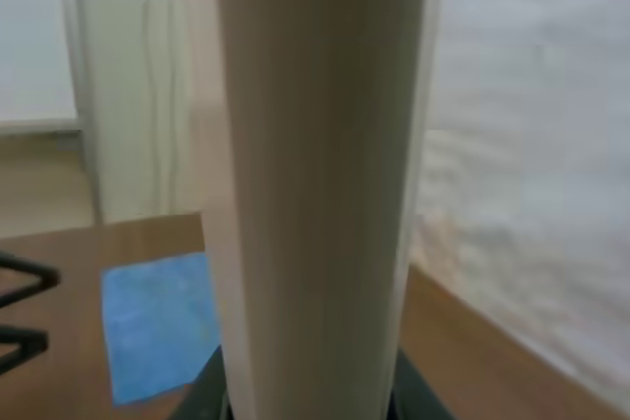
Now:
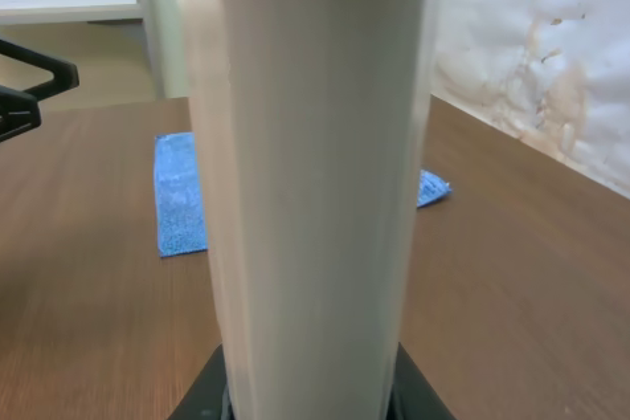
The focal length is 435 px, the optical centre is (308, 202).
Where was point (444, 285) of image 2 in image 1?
hidden
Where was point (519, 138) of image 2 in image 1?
[414, 263]
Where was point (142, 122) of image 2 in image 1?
[86, 253]
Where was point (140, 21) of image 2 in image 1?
[78, 134]
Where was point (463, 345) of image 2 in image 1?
out of view
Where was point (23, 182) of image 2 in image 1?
out of view
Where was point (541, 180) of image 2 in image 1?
[431, 307]
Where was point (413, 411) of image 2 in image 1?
on the gripper
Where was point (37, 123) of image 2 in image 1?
[46, 350]
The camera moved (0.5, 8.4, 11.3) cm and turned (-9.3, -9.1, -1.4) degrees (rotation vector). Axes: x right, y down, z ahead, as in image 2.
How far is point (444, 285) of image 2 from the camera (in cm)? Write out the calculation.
Match in image 1: hidden, so can't triangulate
Depth ≈ 35.8 cm
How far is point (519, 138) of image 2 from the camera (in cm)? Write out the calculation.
Match in image 1: (414, 263)
Lens distortion: small
Corrected for the turn = (414, 263) rotated by (9.3, 9.1, 1.4) degrees = (489, 197)
Shift in y = 197 − 138 = 59 px
Pixels from centre = 197 − 202 = -5 px
Depth = (focal length × move down − pixels from centre × move ahead) / shift = (435 × 8.4 − (-5) × 11.3) / 59 = (3654 − (-56.5)) / 59 = 3710.5 / 59 = 62.9 cm
